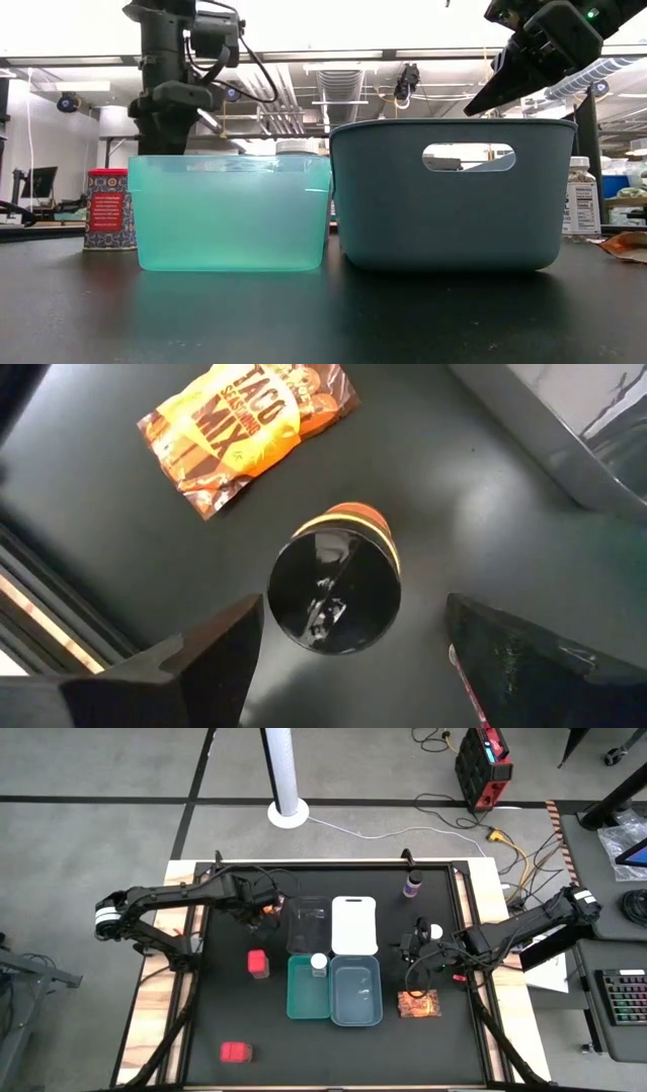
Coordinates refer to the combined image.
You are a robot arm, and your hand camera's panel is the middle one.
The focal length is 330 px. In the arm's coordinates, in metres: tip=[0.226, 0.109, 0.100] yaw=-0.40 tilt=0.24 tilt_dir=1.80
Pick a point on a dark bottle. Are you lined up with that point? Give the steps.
Dark bottle: at (336, 592)
Spot straight below the gripper: (356, 605)
Gap right in the picture ≈ -0.005 m
Gap up in the picture ≈ 0.008 m
Picture right, in the arm's axes = (cos(yaw), sin(yaw)) = (cos(-0.40), sin(-0.40)) = (0.921, -0.389)
Picture up, in the arm's axes = (-sin(yaw), cos(yaw)) = (0.389, 0.921)
Move = gap right * picture right + gap up * picture up = -0.005 * (0.921, -0.389) + 0.008 * (0.389, 0.921) = (-0.001, 0.009) m
New position = tip + move = (0.226, 0.109) + (-0.001, 0.009) = (0.225, 0.118) m
Length of the move = sqrt((-0.001)^2 + 0.009^2) = 0.009 m
Lined up (within 0.02 m)? 0.009 < 0.02, so yes
